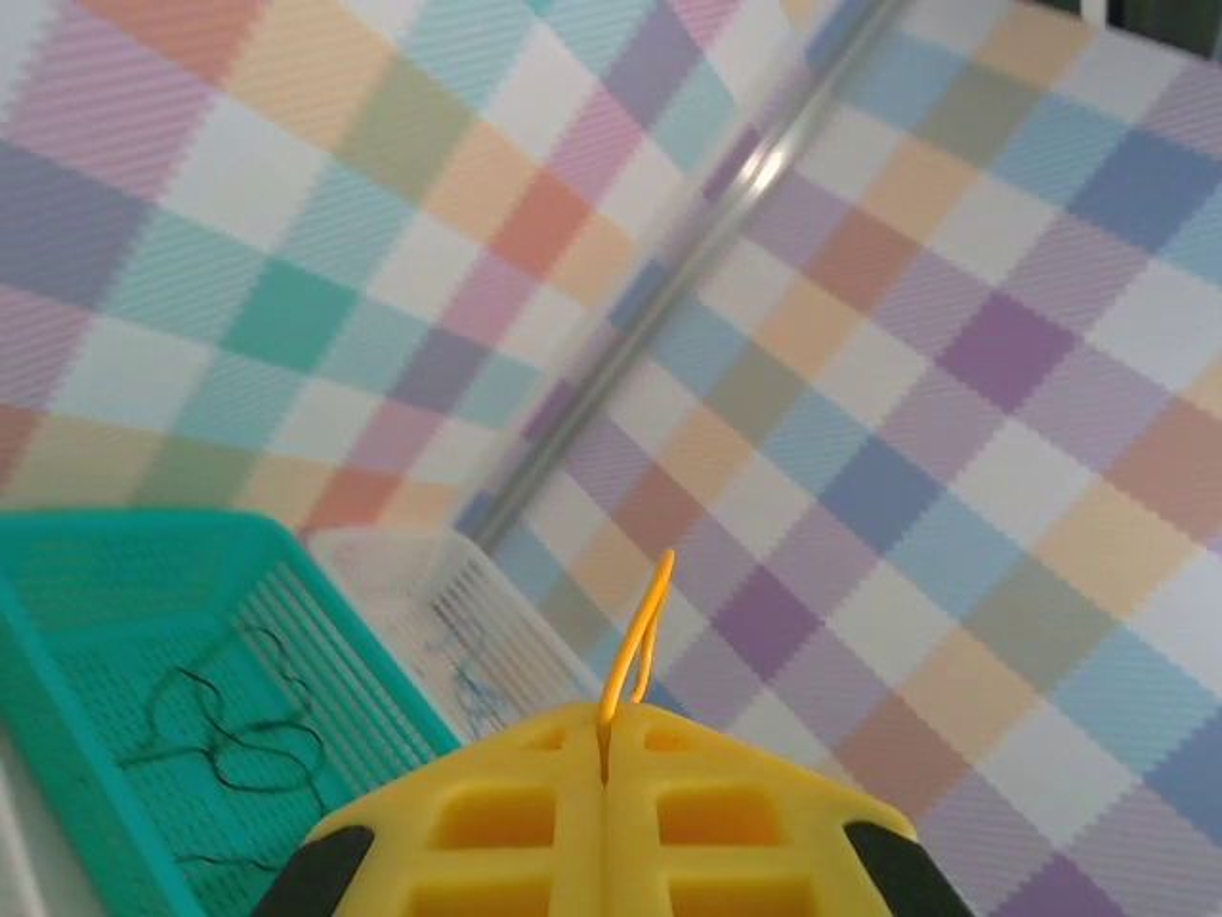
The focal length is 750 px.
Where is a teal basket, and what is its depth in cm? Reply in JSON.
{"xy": [197, 696], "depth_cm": 61.9}
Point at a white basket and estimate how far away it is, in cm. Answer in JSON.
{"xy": [489, 663], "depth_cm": 89.5}
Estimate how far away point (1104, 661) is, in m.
0.622
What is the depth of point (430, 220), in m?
0.635
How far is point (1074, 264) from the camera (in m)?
0.676
